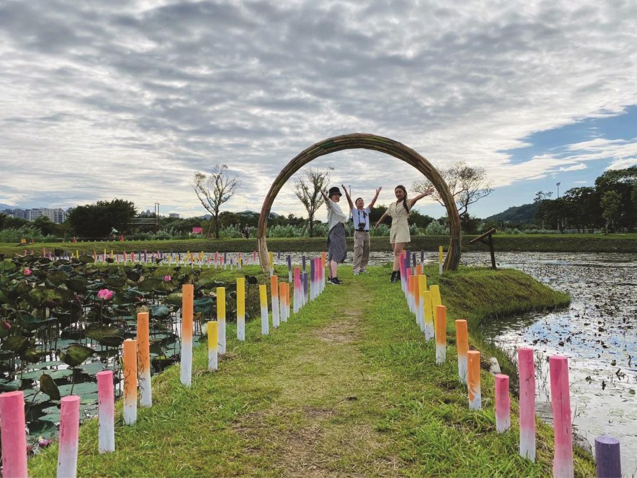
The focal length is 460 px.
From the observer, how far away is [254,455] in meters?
3.07

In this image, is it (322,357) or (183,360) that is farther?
(322,357)

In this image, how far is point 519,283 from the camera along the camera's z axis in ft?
40.0

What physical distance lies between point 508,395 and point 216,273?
11.0 metres

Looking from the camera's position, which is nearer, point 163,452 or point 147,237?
point 163,452

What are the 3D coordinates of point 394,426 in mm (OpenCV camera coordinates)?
(561, 1394, 3408)

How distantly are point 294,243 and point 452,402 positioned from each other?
26.7 m

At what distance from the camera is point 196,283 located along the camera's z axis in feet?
28.4

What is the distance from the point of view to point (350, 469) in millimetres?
2892

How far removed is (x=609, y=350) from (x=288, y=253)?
21.4m

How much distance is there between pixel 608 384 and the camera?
5502mm

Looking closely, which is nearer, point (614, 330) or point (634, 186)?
point (614, 330)

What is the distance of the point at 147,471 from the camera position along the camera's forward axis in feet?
9.45

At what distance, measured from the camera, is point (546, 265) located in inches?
768

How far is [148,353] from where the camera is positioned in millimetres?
3833

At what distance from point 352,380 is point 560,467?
209 centimetres

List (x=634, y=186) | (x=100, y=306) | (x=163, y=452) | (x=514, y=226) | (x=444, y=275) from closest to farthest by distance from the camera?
(x=163, y=452) → (x=100, y=306) → (x=444, y=275) → (x=634, y=186) → (x=514, y=226)

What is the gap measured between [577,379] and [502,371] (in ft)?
2.91

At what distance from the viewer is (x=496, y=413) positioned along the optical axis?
324cm

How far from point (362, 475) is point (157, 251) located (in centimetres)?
2601

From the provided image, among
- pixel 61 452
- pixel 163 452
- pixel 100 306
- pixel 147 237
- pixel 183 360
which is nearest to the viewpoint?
pixel 61 452

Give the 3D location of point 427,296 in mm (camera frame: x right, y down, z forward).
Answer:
(1249, 667, 5282)

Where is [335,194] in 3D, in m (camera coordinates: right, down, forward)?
(0.40, -1.07, 11.08)
